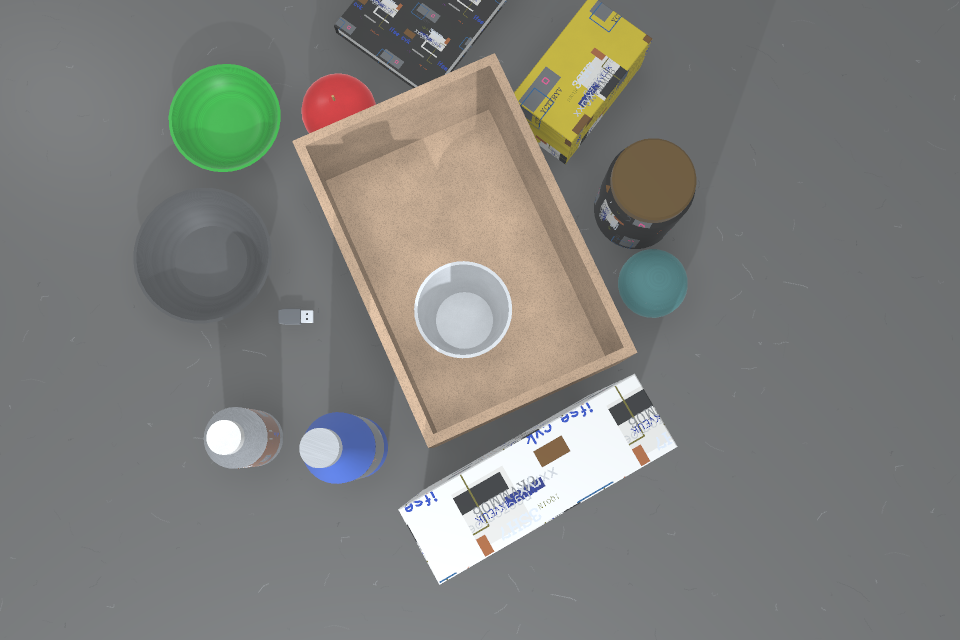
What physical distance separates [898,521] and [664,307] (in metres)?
0.31

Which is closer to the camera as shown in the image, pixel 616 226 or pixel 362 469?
pixel 362 469

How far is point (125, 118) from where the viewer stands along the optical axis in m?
1.00

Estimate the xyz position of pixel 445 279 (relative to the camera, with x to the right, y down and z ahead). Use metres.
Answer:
(-0.033, -0.038, 0.925)

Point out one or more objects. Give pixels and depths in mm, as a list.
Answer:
- box (580, 77): 933 mm
- USB stick (295, 316): 968 mm

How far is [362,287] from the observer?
86.0cm

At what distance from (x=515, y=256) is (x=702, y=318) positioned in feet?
0.65

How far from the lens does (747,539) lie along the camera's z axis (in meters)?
0.95

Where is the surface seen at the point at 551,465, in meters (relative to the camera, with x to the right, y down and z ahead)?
(0.049, 0.099, 0.668)

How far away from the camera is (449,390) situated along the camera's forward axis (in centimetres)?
96.6

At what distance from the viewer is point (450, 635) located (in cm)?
93.9

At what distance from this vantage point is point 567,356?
970mm

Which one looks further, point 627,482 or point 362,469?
point 627,482

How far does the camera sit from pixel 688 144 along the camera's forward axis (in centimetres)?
100.1

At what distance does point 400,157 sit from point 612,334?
11.52 inches

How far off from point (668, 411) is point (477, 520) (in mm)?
359

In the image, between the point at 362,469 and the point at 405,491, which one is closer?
the point at 362,469

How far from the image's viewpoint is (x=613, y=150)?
1000 mm
